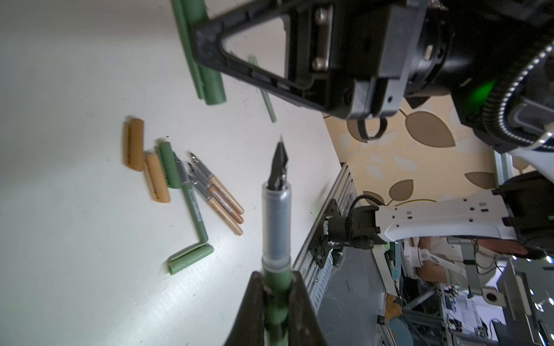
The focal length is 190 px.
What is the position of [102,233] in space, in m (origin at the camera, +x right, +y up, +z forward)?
(-0.176, -0.058, 0.195)

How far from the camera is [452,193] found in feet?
2.07

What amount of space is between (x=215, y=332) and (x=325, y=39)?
335 mm

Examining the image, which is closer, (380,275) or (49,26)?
(49,26)

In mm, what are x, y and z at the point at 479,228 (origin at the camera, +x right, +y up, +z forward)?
(327, -84, 311)

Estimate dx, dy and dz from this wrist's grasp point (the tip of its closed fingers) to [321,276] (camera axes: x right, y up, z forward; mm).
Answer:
(113, -190, 386)

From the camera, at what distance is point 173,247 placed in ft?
0.80

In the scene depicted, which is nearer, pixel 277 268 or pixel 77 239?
pixel 277 268

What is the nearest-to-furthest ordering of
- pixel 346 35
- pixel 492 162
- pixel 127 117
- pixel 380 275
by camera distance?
pixel 346 35 < pixel 127 117 < pixel 492 162 < pixel 380 275

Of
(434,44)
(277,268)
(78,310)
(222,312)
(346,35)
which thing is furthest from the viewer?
(222,312)

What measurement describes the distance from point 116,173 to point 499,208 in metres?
0.53

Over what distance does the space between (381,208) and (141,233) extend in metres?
0.44

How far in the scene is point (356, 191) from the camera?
2.619 feet

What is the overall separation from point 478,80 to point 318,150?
0.45 metres

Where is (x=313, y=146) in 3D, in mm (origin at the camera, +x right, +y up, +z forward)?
(111, 72, 575)

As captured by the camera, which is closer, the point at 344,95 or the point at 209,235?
the point at 344,95

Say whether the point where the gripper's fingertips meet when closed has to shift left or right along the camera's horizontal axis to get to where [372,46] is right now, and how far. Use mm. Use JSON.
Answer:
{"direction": "right", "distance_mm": 47}

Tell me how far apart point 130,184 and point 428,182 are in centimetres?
80.9

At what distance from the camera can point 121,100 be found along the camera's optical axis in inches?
8.94

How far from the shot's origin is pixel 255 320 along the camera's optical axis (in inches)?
2.53

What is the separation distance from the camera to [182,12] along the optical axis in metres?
0.10

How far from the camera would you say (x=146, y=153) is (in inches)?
9.33

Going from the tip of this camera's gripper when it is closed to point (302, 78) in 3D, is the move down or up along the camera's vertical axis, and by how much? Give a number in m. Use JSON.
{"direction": "up", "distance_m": 0.106}

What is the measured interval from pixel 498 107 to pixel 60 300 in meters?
0.38

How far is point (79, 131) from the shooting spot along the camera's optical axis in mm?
195

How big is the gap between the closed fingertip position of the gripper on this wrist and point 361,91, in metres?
0.10

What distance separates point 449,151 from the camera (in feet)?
1.92
